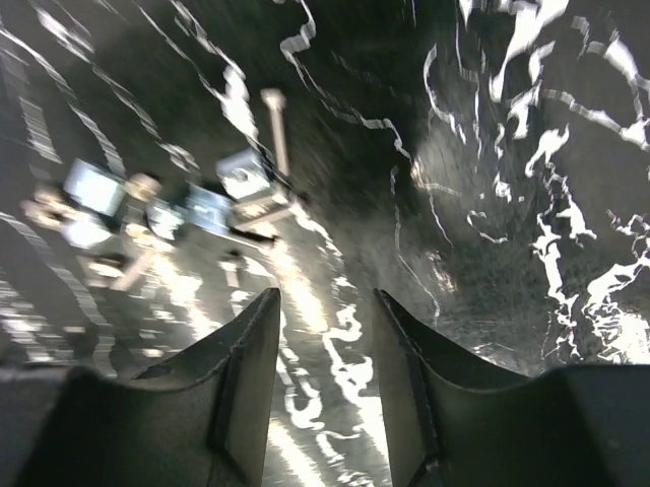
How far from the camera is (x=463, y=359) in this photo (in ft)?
0.27

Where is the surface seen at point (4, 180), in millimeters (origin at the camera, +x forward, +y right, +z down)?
(201, -166, -35)

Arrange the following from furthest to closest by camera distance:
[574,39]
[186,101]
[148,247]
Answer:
1. [148,247]
2. [186,101]
3. [574,39]

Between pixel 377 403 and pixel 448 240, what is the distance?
0.11 metres

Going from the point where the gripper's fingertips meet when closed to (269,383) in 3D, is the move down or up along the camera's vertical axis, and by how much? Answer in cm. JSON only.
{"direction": "down", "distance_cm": 2.2}

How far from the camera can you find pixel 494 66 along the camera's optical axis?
16.1 centimetres

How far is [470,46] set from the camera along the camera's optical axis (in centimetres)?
15.9

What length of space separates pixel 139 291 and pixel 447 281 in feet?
0.55

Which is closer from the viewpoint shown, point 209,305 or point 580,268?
point 580,268

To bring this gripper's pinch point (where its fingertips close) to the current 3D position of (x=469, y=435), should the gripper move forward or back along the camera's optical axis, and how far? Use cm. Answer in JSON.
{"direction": "back", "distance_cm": 9.7}

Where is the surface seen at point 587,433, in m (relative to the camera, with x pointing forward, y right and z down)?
(0.031, 0.020, 0.015)

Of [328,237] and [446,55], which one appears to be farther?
[328,237]

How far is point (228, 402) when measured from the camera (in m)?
0.07

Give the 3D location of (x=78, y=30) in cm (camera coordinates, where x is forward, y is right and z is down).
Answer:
(16.9, -10.8, -9.4)

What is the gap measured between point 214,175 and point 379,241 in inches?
3.37

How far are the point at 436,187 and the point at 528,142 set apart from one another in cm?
4.3

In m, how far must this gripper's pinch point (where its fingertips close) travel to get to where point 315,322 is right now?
0.07

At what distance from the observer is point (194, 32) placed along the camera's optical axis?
0.544ft

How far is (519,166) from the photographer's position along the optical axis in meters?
0.18

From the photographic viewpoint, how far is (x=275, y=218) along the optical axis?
0.633 feet

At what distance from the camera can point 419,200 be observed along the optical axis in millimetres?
186

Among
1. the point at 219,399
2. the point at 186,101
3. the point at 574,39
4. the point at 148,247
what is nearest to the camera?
the point at 219,399

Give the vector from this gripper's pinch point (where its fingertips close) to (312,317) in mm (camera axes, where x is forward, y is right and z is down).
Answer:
(68, -7, 18)

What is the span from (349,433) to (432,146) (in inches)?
7.14

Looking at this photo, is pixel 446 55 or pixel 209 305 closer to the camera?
pixel 446 55

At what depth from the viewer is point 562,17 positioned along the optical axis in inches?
5.97

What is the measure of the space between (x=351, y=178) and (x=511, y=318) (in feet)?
0.36
